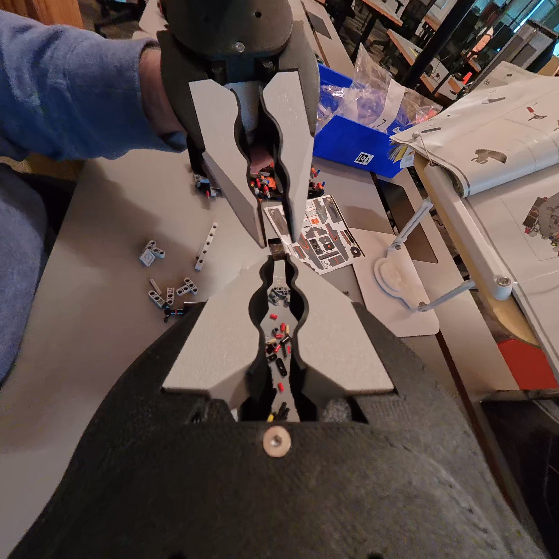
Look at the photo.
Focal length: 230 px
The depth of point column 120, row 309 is 10.4 inches.
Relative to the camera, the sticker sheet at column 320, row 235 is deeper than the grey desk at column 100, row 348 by 7.9 inches.
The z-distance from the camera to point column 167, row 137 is 9.3 inches.
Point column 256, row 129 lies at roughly 6.9 inches from the camera.
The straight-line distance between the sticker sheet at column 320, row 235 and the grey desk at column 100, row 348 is 14.3 inches.
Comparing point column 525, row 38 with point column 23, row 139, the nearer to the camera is point column 23, row 139.
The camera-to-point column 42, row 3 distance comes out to 16.8 inches.
